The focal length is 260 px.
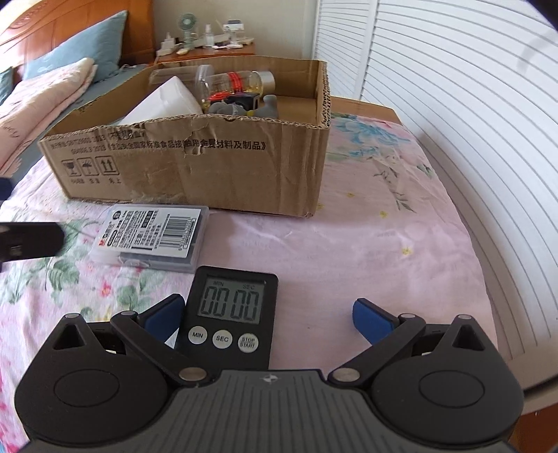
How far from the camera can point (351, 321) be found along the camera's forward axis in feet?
0.479

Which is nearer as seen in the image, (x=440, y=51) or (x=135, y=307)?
(x=135, y=307)

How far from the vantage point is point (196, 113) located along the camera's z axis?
0.177 meters

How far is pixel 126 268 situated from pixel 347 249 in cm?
16.0

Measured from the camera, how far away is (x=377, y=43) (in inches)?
19.38

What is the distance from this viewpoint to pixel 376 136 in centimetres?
28.9

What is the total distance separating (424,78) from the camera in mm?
364

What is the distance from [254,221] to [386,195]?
123 millimetres

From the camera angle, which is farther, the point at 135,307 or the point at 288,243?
the point at 288,243

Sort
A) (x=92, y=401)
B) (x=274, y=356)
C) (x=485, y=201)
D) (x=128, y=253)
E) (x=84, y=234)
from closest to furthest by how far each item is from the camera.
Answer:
(x=92, y=401) < (x=274, y=356) < (x=128, y=253) < (x=84, y=234) < (x=485, y=201)

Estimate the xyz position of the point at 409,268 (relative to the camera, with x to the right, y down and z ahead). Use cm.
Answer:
(10.0, 2.1, 16.6)

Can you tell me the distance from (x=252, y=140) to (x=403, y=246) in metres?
0.132

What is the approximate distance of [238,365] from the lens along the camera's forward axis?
122mm

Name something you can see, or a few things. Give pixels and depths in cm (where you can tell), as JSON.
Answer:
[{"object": "clear flat case", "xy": [153, 236]}, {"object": "flowered sheet", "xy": [349, 243], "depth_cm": 18.3}, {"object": "red band", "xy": [237, 81]}, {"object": "cardboard box", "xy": [195, 167], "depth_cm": 16.5}, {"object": "black timer", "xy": [230, 314], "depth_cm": 14.1}]

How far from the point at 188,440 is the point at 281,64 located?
388 mm

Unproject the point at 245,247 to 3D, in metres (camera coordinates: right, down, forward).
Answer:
(-0.017, 0.005, 0.180)

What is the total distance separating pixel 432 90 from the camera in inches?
13.94

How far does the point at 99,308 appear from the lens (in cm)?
14.5
